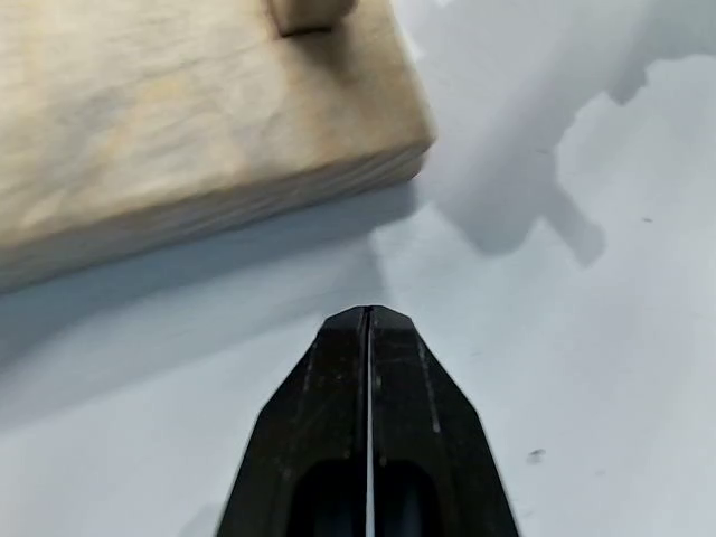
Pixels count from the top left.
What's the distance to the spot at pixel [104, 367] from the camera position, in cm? 9.4 cm
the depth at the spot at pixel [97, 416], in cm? 9.2 cm
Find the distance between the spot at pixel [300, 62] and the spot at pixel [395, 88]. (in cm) 3.0 cm
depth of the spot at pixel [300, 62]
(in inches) 3.9 in
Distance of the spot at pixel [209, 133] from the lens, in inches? 3.6 in
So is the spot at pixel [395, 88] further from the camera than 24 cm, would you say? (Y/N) N
